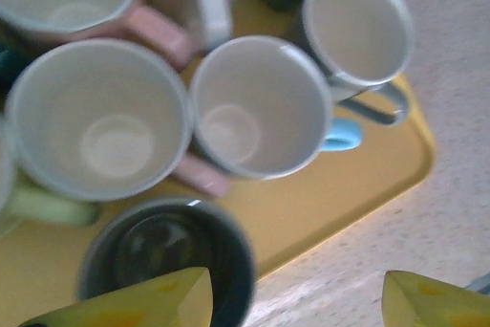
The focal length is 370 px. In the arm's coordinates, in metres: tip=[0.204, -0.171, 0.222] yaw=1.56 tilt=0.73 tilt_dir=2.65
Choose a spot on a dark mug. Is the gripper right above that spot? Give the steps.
Dark mug: at (162, 253)
Spot straight below the gripper: (196, 238)
Gap right in the picture ≈ -0.023 m
Gap up in the picture ≈ -0.011 m
Picture right, in the arm's axes = (cos(yaw), sin(yaw)) = (cos(1.56), sin(1.56)) = (0.011, 1.000)
Picture up, in the arm's axes = (-sin(yaw), cos(yaw)) = (-1.000, 0.011)
Move = gap right × picture right + gap up × picture up = -0.023 × (0.011, 1.000) + (-0.011) × (-1.000, 0.011) = (0.011, -0.023) m
Target = tip + move = (0.204, -0.171) + (0.011, -0.023) = (0.215, -0.194) m
Length of the move = √(0.011² + (-0.023)²) = 0.025 m
Lined up (within 0.02 m)? 0.025 ≥ 0.02, so no
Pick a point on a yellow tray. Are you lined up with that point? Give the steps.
Yellow tray: at (301, 221)
Spot straight below the gripper: (196, 238)
Gap right in the picture ≈ 0.088 m
Gap up in the picture ≈ 0.013 m
Picture right, in the arm's axes = (cos(yaw), sin(yaw)) = (cos(1.56), sin(1.56)) = (0.011, 1.000)
Picture up, in the arm's axes = (-sin(yaw), cos(yaw)) = (-1.000, 0.011)
Move = gap right × picture right + gap up × picture up = 0.088 × (0.011, 1.000) + 0.013 × (-1.000, 0.011) = (-0.012, 0.088) m
Target = tip + move = (0.204, -0.171) + (-0.012, 0.088) = (0.192, -0.083) m
Length of the move = √((-0.012)² + 0.088²) = 0.089 m
Lined up (within 0.02 m)? 0.089 ≥ 0.02, so no
